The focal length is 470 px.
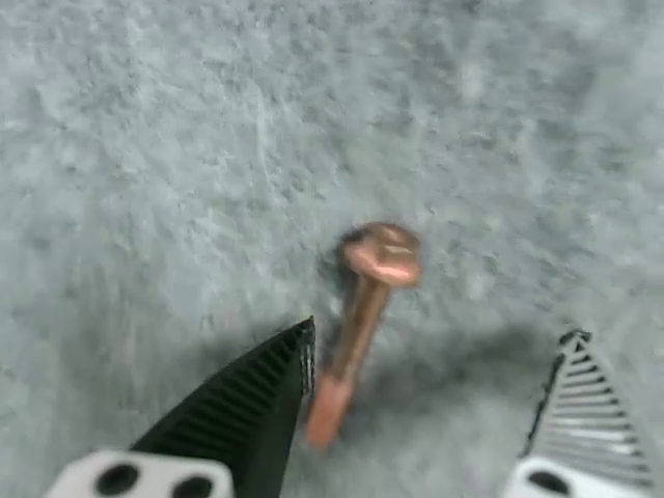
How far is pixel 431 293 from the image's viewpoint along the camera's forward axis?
132 mm

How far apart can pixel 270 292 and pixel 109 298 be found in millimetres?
50

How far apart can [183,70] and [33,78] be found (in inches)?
1.56

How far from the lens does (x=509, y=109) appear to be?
11.2 centimetres

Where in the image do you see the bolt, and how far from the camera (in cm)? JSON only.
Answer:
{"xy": [365, 311], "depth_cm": 12.8}

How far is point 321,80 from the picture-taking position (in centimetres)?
11.3

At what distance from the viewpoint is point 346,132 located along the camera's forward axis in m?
0.12

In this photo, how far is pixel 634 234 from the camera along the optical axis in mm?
121

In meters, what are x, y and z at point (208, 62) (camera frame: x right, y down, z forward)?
(-0.030, -0.045, 0.114)

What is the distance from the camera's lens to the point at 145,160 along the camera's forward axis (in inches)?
4.90

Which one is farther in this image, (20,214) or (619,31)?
(20,214)

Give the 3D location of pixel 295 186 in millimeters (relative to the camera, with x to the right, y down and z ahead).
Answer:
(-10, -17, 123)

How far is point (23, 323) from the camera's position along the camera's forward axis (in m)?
0.15

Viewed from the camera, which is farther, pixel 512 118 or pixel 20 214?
pixel 20 214

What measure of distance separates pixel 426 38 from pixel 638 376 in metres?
0.11

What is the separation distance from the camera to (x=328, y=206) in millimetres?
125

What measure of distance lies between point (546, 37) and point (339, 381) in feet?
0.34
